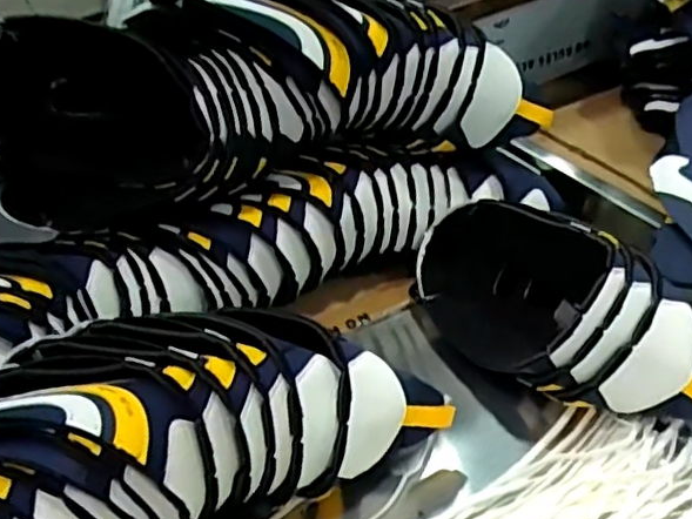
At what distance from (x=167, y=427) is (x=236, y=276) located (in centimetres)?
23.3

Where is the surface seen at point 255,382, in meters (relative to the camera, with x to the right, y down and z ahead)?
(-0.062, 0.084, 0.507)

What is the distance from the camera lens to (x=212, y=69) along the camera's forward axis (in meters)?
0.659

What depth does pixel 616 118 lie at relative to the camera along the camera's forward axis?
0.912 metres

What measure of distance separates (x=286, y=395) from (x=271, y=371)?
2.0 centimetres

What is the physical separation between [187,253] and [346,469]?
0.876 feet

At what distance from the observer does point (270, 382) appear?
51.2 cm

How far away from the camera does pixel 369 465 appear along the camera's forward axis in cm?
54.9

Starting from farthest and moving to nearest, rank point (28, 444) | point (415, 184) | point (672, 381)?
point (415, 184) > point (672, 381) > point (28, 444)

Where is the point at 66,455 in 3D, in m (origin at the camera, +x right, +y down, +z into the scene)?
(-0.174, 0.122, 0.467)

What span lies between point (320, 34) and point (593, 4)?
51.6cm

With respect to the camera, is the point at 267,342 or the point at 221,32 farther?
the point at 221,32

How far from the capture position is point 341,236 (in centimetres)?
71.0

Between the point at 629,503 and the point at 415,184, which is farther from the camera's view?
the point at 415,184

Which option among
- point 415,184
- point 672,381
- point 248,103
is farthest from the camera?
point 415,184

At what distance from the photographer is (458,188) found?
0.729 metres

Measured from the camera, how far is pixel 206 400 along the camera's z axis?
19.70 inches

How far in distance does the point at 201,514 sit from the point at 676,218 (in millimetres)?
456

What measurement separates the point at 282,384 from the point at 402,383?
95mm

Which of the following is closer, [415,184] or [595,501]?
[595,501]

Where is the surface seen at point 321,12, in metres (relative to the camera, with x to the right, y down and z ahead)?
(-0.022, -0.224, 0.670)

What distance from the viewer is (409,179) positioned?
728mm

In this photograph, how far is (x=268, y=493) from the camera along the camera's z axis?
0.530 metres
